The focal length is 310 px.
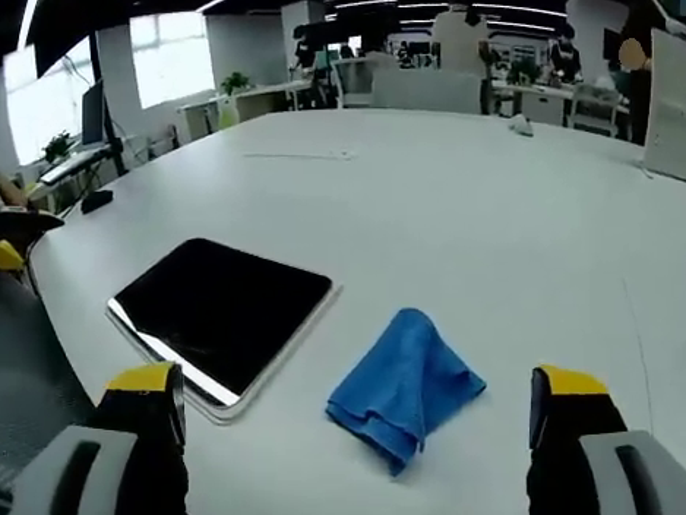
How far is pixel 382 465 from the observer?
0.152 metres

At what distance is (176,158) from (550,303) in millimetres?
1005

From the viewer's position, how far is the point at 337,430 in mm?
175

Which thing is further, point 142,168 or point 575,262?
point 142,168

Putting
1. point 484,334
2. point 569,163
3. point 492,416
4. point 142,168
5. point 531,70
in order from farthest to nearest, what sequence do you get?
point 531,70
point 142,168
point 569,163
point 484,334
point 492,416

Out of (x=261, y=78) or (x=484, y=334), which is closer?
(x=484, y=334)

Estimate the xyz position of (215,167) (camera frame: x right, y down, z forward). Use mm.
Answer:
(-305, -211, 667)

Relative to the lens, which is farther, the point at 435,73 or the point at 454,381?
the point at 435,73

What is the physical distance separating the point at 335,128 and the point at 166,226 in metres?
0.626

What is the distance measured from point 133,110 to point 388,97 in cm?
464.7

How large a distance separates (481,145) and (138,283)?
73.5 cm

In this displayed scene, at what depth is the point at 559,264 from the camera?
0.278 meters

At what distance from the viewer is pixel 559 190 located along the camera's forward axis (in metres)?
0.424

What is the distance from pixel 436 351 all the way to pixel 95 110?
1210 millimetres

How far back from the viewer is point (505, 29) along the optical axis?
4042 mm

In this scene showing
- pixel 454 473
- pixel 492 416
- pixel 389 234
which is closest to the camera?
pixel 454 473

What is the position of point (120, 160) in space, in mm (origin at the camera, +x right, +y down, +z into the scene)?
(-881, -365, 935)

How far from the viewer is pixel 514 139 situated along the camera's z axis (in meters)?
0.697

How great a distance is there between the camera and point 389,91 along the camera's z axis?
1.169 meters

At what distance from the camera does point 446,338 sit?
0.226m

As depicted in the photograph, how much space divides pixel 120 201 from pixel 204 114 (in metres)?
4.635

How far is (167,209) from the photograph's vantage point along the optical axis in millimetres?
490

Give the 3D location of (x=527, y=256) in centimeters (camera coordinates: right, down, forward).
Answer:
(20.2, 0.3, 29.5)
